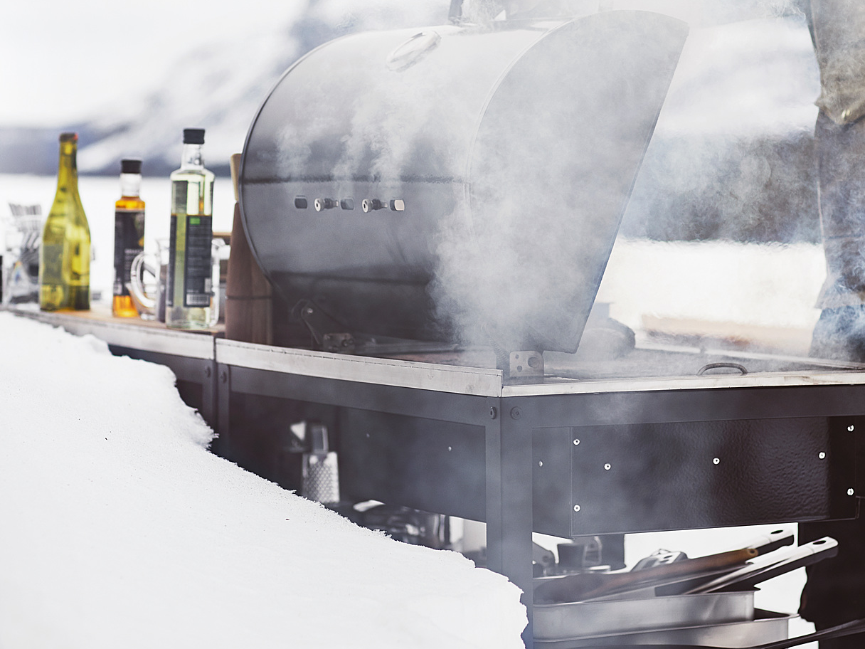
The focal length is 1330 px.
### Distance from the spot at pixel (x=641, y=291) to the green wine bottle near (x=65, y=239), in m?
Best guess: 1.137 metres.

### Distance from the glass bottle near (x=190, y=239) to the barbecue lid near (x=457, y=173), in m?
Best guess: 0.678 metres.

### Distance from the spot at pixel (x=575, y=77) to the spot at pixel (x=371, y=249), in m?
Best guess: 0.349 metres.

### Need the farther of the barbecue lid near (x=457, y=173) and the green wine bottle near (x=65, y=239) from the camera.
The green wine bottle is further away.

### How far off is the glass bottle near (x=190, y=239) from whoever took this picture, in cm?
The glass bottle near (x=190, y=239) sits about 209.2 centimetres away.

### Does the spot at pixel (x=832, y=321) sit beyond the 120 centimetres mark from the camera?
Yes

